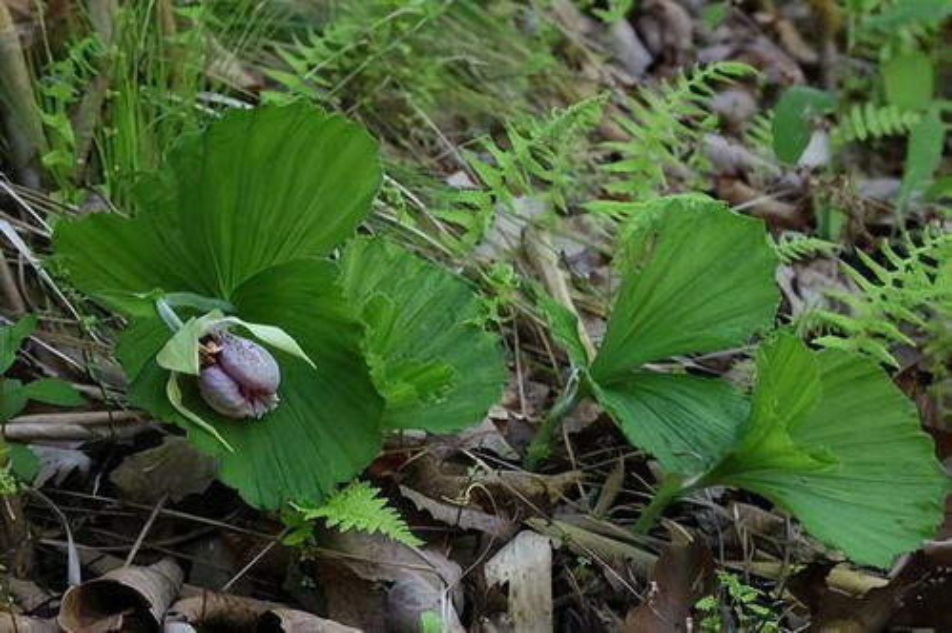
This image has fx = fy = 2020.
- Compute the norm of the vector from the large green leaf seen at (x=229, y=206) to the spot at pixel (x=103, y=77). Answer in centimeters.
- They're about 23.8 cm apart.
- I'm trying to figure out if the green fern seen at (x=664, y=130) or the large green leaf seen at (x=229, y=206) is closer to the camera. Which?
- The large green leaf is closer to the camera.
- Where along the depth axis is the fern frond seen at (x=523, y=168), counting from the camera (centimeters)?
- It's roughly 123.6 cm from the lens.
